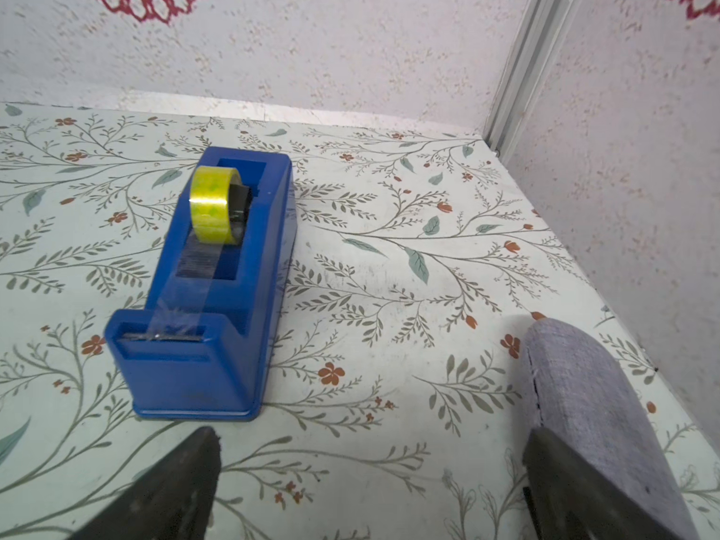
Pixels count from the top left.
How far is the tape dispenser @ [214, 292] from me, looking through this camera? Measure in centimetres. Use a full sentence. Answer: In this image, the depth of the tape dispenser @ [214, 292] is roughly 16.2 cm.
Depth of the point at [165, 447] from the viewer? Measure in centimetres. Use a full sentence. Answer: The distance between the lens and the point at [165, 447] is 16.2 cm.
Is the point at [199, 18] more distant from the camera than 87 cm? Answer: No
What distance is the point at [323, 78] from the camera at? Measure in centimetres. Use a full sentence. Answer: The distance from the camera to the point at [323, 78] is 42.1 cm.
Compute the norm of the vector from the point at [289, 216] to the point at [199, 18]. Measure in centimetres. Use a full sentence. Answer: The distance from the point at [289, 216] to the point at [199, 18] is 30.0 cm.
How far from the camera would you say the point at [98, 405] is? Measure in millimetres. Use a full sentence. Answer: The camera is separated from the point at [98, 405] by 173 mm.
